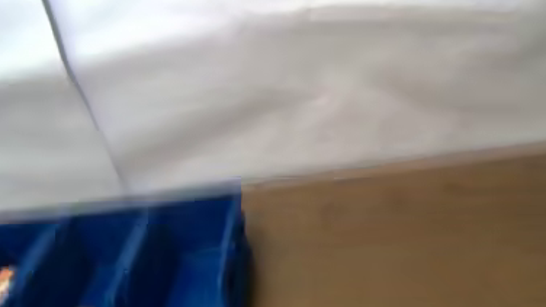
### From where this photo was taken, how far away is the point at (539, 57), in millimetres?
Looks like 560 mm.

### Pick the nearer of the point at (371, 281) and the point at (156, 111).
The closer one is the point at (371, 281).

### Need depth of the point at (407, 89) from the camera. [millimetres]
The depth is 593 mm.

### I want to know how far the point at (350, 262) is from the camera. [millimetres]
It's about 504 mm away.

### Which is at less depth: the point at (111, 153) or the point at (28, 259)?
The point at (28, 259) is in front.

